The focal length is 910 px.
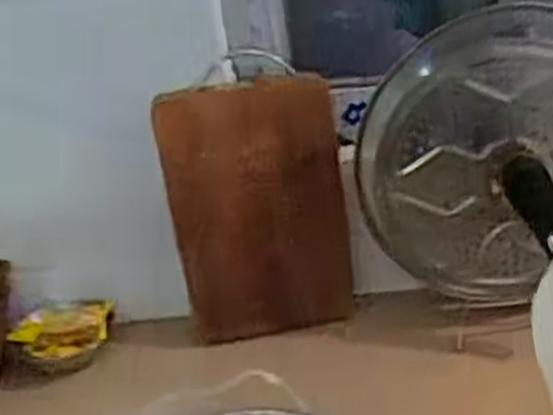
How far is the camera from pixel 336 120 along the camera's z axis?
0.961 metres

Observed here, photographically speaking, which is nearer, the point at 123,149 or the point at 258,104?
the point at 258,104

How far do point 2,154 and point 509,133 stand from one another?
526 millimetres

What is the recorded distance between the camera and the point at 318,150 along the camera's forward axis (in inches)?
38.50

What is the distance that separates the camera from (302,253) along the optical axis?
104.1cm

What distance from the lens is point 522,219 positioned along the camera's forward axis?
922mm

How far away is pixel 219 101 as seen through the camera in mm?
942

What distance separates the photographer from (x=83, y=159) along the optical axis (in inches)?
41.14

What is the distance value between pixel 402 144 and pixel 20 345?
0.454 meters

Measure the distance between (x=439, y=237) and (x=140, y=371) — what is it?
1.173 feet

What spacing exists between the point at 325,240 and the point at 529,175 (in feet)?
0.833

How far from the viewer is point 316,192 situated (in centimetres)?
101.1

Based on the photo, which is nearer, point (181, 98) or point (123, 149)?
point (181, 98)

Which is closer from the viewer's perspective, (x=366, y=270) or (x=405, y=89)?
(x=405, y=89)

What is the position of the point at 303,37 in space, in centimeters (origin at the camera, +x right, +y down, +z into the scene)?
(3.1, -19.0, 102.2)

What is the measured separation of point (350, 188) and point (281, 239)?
0.096 metres

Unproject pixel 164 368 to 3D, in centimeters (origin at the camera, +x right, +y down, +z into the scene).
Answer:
(-12.1, 17.7, 103.2)

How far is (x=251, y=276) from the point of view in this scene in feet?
3.433

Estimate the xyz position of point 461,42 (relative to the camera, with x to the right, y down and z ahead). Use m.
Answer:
(0.178, -0.160, 0.863)

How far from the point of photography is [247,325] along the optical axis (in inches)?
41.59

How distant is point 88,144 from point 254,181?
7.39 inches
